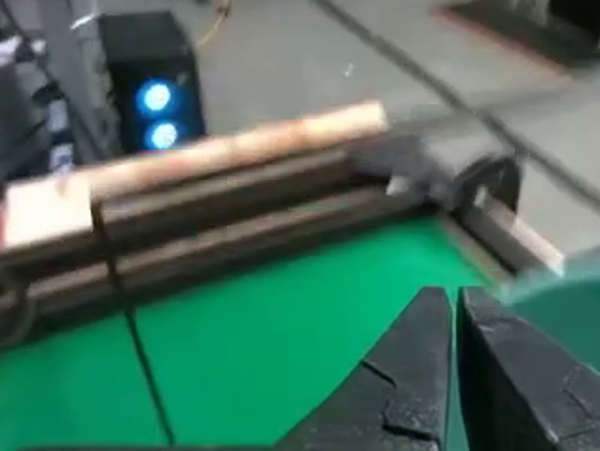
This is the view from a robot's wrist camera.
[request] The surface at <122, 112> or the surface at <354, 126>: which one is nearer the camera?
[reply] the surface at <354, 126>
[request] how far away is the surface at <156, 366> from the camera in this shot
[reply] about 322 mm
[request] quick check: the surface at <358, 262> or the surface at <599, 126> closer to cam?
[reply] the surface at <358, 262>
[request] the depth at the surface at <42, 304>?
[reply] about 353 mm
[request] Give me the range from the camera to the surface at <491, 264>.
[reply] about 358 mm
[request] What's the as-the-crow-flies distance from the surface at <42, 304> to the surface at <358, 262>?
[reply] about 173 mm
